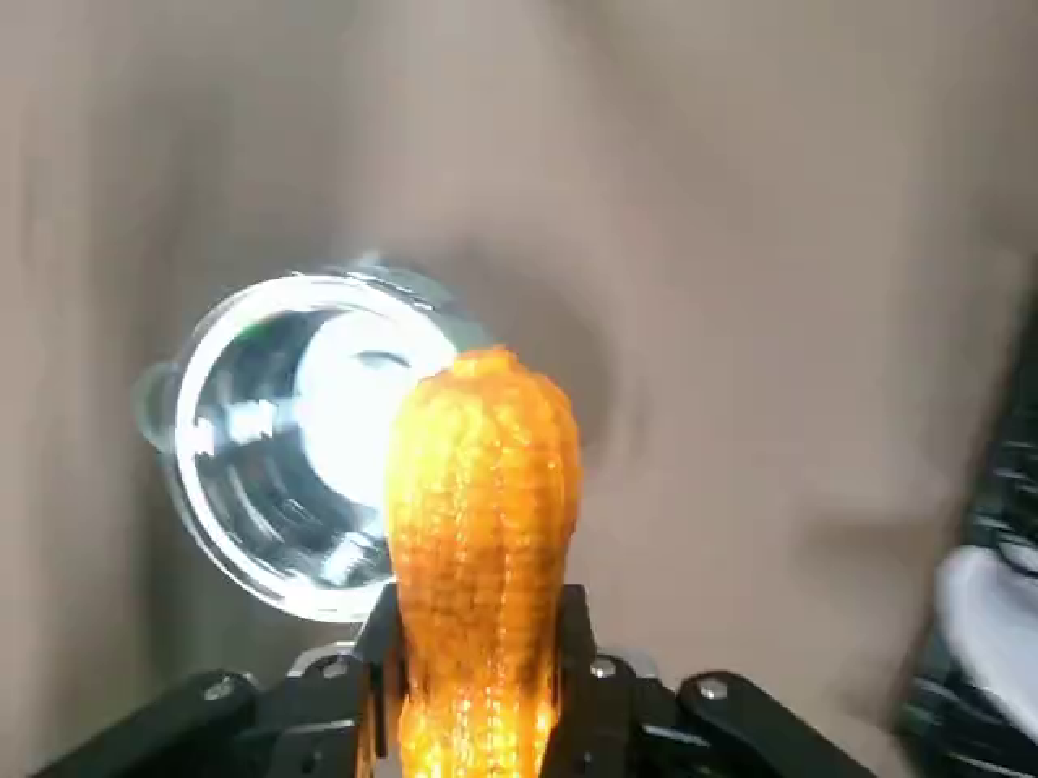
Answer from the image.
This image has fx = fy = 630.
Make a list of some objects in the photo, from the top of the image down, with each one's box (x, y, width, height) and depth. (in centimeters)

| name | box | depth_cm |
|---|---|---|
| silver metal pot | [138, 256, 353, 368] | 47.9 |
| black dish rack | [897, 303, 141, 475] | 48.2 |

